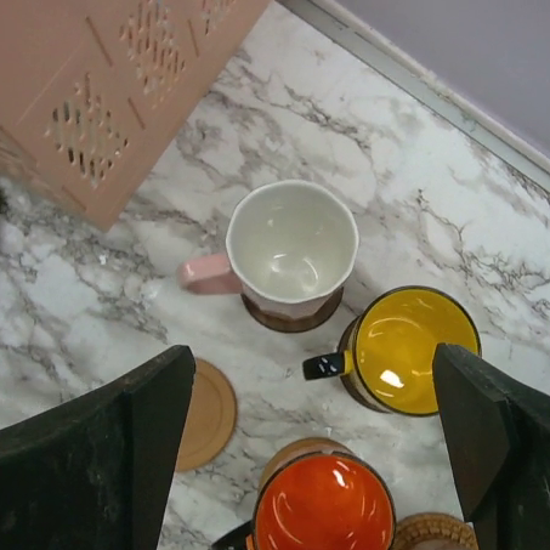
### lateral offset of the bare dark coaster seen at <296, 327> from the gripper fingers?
left 0.9 in

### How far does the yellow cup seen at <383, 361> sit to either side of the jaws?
right 1.9 in

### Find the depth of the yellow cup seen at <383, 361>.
15.8 in

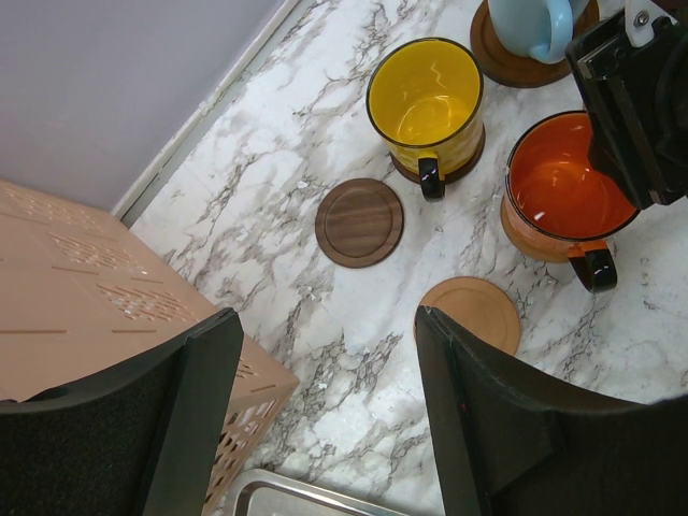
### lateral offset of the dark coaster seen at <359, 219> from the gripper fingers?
right 0.8 in

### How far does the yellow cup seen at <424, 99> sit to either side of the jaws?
right 3.2 in

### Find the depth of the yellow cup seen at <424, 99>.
15.4 in

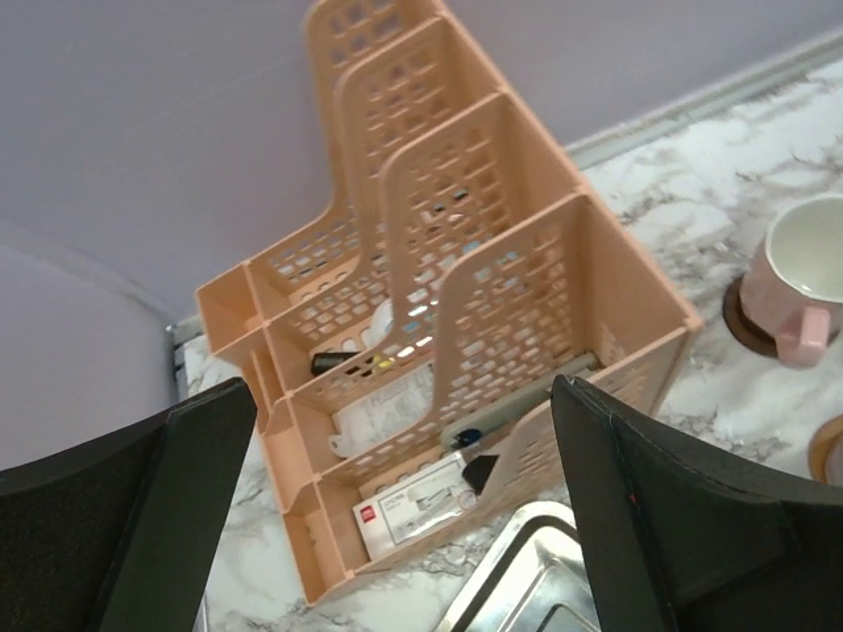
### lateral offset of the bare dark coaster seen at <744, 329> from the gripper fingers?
right 11.3 in

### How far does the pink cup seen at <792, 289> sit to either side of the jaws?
right 10.1 in

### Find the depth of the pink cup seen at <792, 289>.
13.6 in

